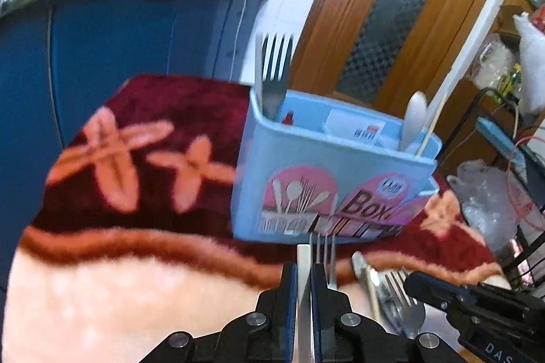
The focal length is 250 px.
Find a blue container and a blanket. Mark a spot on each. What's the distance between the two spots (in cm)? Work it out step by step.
Blue container: pixel (303, 180), depth ≈ 16.4 cm
Blanket: pixel (129, 253), depth ≈ 14.8 cm
Gap across the image ≈ 13.7 cm
Depth gap = 16.4 − 14.8 = 1.6 cm
Total distance = √(gap across the image² + depth gap²) = √(13.7² + 1.6²) = 13.8 cm
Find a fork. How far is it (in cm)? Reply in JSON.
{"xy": [271, 81], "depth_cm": 16.0}
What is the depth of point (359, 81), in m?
1.303
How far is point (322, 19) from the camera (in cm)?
105.5
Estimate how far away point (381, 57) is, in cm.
118.1
